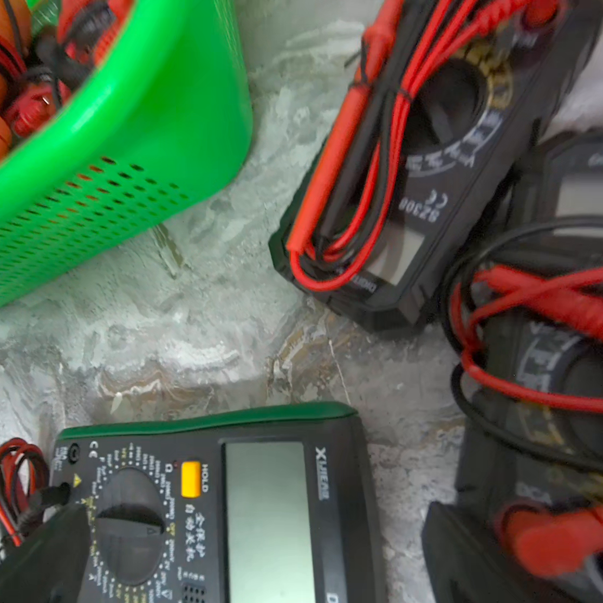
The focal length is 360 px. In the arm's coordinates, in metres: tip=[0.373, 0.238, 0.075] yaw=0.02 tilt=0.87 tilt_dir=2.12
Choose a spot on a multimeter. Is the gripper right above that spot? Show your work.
Multimeter: pixel (234, 553)
Where the gripper would land: (316, 503)
Offset right in the picture ≈ -0.033 m
Offset up in the picture ≈ -0.019 m
Picture right, in the arm's axes = (cos(yaw), sin(yaw)) = (cos(0.02), sin(0.02)) = (1.000, 0.020)
Picture up, in the arm's axes = (-sin(yaw), cos(yaw)) = (-0.020, 1.000)
Move = offset right × picture right + offset up × picture up = -0.033 × (1.000, 0.020) + (-0.019) × (-0.020, 1.000) = (-0.033, -0.020) m
New position = tip + move = (0.373, 0.238) + (-0.033, -0.020) = (0.340, 0.218) m
Distance to move = √((-0.033)² + (-0.020)²) = 0.039 m
Lined up (within 0.02 m)? 0.039 ≥ 0.02, so no
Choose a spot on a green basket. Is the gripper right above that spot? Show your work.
Green basket: pixel (148, 143)
Where the gripper would land: (316, 503)
Offset right in the picture ≈ -0.052 m
Offset up in the picture ≈ 0.129 m
Picture right, in the arm's axes = (cos(yaw), sin(yaw)) = (cos(0.02), sin(0.02)) = (1.000, 0.020)
Picture up, in the arm's axes = (-sin(yaw), cos(yaw)) = (-0.020, 1.000)
Move = offset right × picture right + offset up × picture up = -0.052 × (1.000, 0.020) + 0.129 × (-0.020, 1.000) = (-0.055, 0.128) m
New position = tip + move = (0.373, 0.238) + (-0.055, 0.128) = (0.318, 0.366) m
Distance to move = √((-0.055)² + 0.128²) = 0.139 m
Lined up (within 0.02 m)? 0.139 ≥ 0.02, so no
